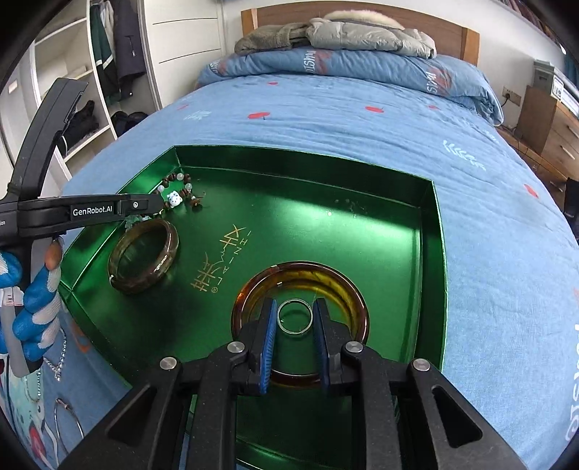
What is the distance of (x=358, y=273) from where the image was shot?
0.485 feet

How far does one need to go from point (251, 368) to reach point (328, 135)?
1.028 ft

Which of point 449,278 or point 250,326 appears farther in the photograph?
point 449,278

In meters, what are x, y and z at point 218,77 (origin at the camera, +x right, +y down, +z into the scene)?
(-0.399, -0.888, 0.867)

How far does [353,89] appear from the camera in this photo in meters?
0.552

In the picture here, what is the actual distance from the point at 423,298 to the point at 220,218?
17.1cm

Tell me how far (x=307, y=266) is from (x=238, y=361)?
0.074 m

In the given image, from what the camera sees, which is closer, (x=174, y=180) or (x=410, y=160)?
(x=174, y=180)

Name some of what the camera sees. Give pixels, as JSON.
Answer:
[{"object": "thin wire hoop", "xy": [67, 423]}, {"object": "translucent amber bangle", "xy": [344, 289]}, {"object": "blue-and-white glove", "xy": [33, 300]}, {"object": "silver chain", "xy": [62, 358]}, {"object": "thin silver metal ring", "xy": [295, 316]}]

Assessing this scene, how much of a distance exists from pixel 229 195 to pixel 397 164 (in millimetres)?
205

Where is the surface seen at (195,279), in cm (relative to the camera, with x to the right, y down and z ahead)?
(-7.1, 2.3, 14.8)

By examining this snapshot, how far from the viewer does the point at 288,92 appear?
0.519m

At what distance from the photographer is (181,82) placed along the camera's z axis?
3.291ft

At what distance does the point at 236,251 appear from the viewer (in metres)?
0.163

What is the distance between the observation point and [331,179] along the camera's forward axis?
20.0 centimetres

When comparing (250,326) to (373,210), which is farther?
(373,210)

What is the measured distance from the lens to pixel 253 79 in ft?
2.450

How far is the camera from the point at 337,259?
6.14 inches
